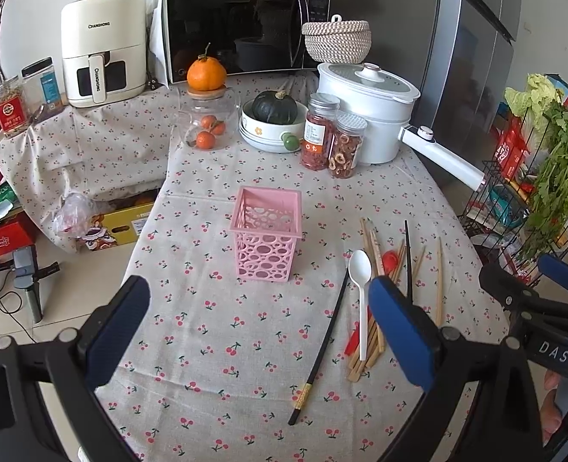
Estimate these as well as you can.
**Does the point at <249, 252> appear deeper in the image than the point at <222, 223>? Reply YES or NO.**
NO

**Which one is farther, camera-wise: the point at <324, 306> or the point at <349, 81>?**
the point at <349, 81>

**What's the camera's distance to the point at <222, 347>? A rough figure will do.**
around 28 centimetres

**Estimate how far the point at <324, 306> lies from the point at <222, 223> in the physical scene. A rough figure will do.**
around 20 centimetres

